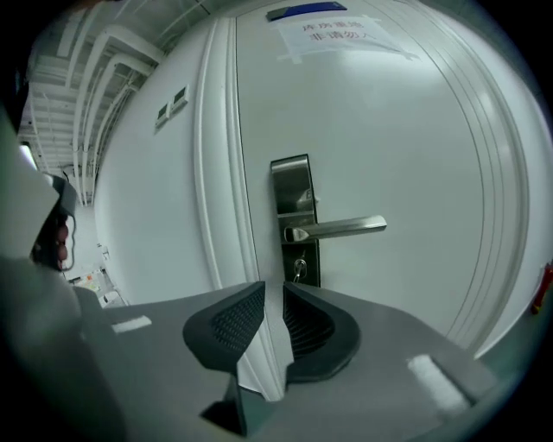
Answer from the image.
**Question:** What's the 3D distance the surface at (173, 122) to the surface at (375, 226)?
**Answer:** 0.606 m

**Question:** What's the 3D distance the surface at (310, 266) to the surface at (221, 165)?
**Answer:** 0.275 m

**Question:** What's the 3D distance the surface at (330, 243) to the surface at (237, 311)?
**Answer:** 0.202 m

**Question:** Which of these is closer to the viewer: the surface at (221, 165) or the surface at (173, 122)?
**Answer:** the surface at (221, 165)

